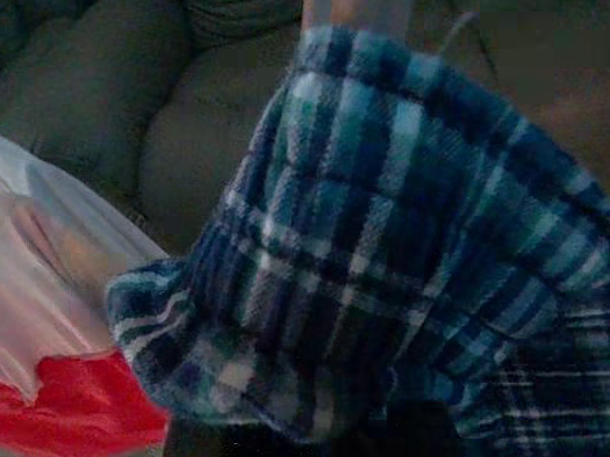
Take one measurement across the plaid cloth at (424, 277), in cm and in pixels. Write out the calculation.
Physical span ≈ 4.8 cm
Edges: (368, 419), (497, 96)
Span in the image = sqrt((497 - 368)^2 + (419 - 96)^2) = 348 px
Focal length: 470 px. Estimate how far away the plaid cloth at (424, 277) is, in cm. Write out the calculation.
Distance from the camera = focal length * physical span / span in the image = 470 * 4.8 / 348 = 6.5 cm
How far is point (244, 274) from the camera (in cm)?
6.4
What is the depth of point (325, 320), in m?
0.06
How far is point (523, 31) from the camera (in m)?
0.62
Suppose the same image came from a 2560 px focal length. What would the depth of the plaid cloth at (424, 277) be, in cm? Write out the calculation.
Distance from the camera = focal length * physical span / span in the image = 2560 * 4.8 / 348 = 35.3 cm
